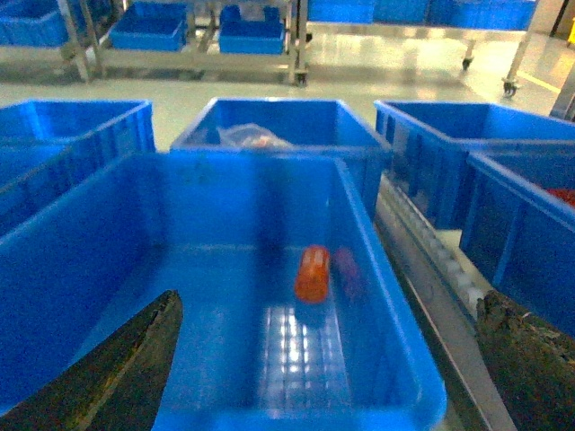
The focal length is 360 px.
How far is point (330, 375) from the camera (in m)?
0.39
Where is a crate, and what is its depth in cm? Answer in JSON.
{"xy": [324, 127], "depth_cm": 98.3}
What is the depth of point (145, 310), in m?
0.09
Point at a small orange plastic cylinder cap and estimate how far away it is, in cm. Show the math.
Pixel: (312, 280)
Endpoints: (311, 303), (313, 245)
Size in the image = √((313 - 311)² + (303 - 245)²) = 58 px
Actual size ≈ 8.2 cm
Distance from the camera = focal length · actual size / size in the image = 360 · 8.2 / 58 = 50.9 cm
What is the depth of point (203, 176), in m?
0.55
